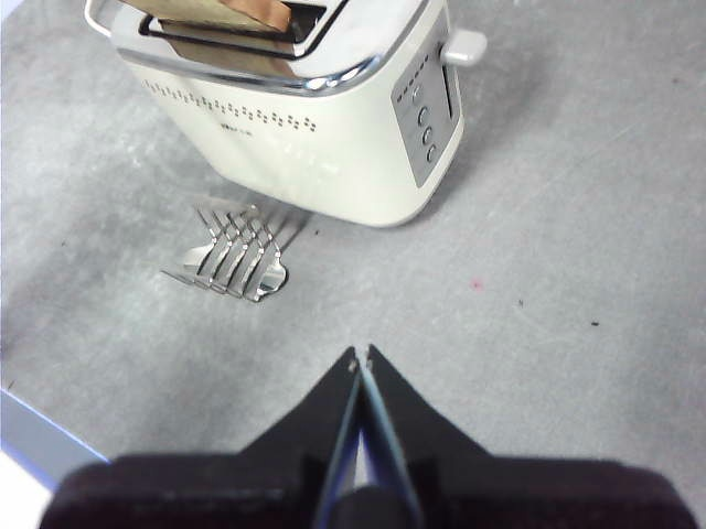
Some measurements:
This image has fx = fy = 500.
What's the spatial distance between the point at column 207, row 475 and the toaster at column 321, row 132? In inches, please. Reply in plain English. -> Straight-line distance, the point at column 207, row 475 to the toaster at column 321, row 132: 11.7 inches.
Estimate depth: the toaster at column 321, row 132. In inches, please. Reply in plain English. -> From the lens, the toaster at column 321, row 132 is about 13.1 inches away.
As seen in the photo, which lies farther from the camera: the point at column 455, row 290 or the point at column 207, row 475? Reply in plain English. -> Seen from the camera, of the point at column 455, row 290 and the point at column 207, row 475 the further one is the point at column 455, row 290.
Measure the point at column 235, row 208 to the point at column 4, row 363, straight line. In inches, please. Reply in plain English. -> From the point at column 235, row 208 to the point at column 4, row 363 it is 10.8 inches.
